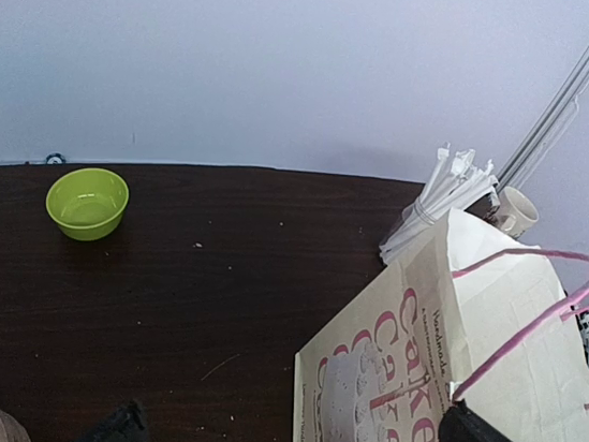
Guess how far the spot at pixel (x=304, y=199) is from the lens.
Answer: About 62 cm.
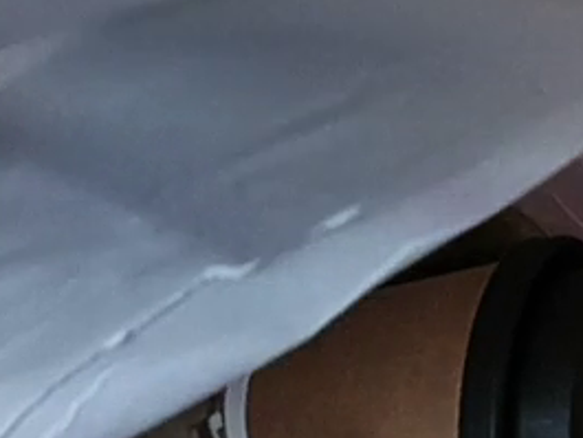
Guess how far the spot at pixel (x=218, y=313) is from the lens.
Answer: About 7 cm.
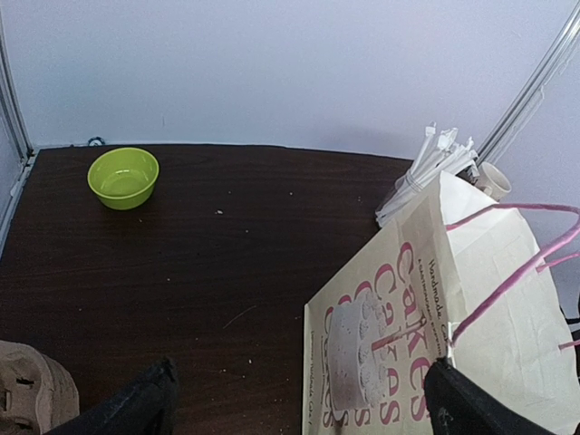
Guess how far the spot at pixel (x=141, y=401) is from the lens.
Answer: About 7 cm.
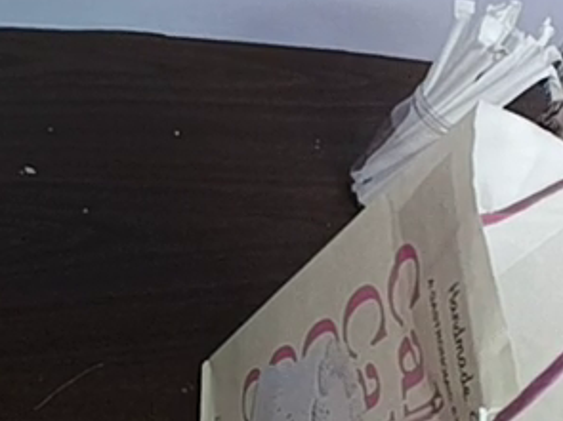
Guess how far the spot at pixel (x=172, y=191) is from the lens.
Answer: About 51 cm.
